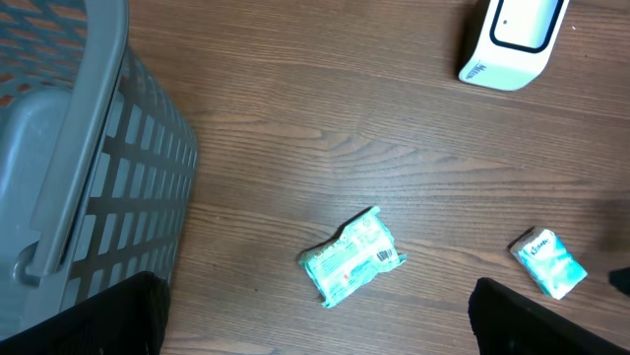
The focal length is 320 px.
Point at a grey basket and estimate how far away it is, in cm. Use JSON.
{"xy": [96, 107], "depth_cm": 13.7}
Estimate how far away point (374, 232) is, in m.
0.394
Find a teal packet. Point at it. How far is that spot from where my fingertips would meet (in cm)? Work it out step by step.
Where the fingertips would meet: at (314, 292), depth ≈ 9.5 cm
Teal packet: at (345, 262), depth ≈ 38.5 cm
Ahead = object depth - fingertip depth = 38.5 - 9.5 = 29.0 cm
Right of the fingertips ≈ 3.4 cm
Down from the fingertips ≈ 6.7 cm
Distance = √(ahead² + right² + down²) = √(29.0² + 3.4² + 6.7²) = 30.0 cm
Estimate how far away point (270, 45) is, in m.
0.437
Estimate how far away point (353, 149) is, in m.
0.427
